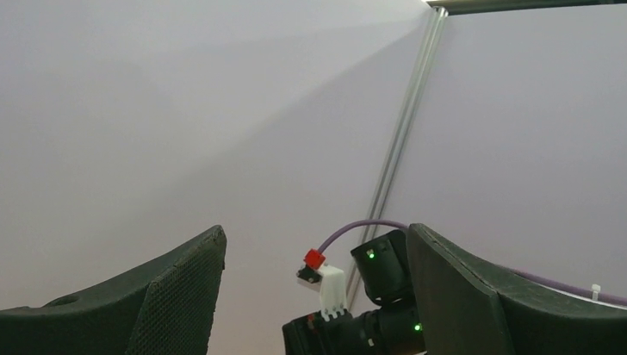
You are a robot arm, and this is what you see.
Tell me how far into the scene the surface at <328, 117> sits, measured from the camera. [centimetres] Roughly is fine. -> 80 centimetres.
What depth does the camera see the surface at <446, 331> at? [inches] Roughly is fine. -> Roughly 4 inches from the viewpoint.
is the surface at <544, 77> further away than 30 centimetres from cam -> yes
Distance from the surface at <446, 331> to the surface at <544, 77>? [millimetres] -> About 833 millimetres.
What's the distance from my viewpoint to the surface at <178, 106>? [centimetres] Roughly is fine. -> It's 58 centimetres away.
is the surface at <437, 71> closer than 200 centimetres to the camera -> yes
